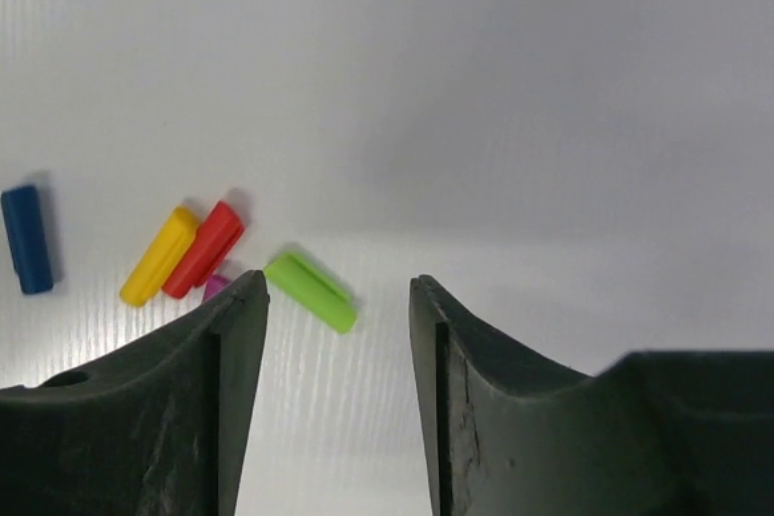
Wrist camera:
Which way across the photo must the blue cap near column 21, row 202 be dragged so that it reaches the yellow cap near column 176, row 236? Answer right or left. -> right
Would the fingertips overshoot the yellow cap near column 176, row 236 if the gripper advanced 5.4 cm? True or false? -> true
